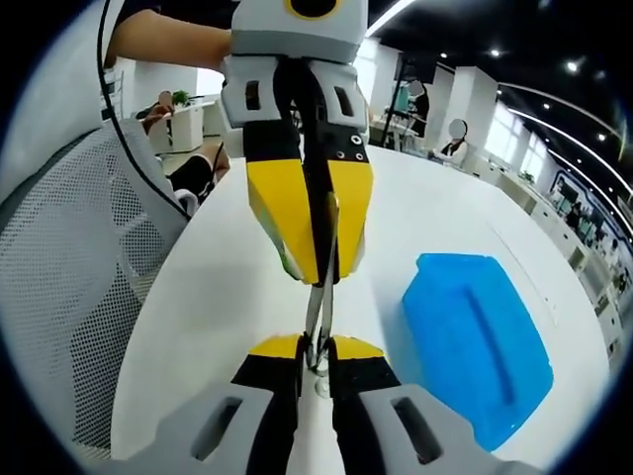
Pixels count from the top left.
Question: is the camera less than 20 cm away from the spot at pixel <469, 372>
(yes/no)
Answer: yes

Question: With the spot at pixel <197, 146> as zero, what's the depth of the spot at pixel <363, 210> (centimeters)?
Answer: -263.3 cm

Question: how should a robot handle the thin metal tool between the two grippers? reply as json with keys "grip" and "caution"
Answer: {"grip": "hold it gently but firmly along its length", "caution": "don't bend the thin metal or knock the tips against the other gripper"}

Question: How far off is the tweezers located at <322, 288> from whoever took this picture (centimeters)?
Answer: 8.6 cm

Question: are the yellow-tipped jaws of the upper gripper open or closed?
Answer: closed, or nearly so

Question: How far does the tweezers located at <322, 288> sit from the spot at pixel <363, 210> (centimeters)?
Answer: 3.6 cm

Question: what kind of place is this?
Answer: it's a bright, open-plan office with white desks and people working in the background.

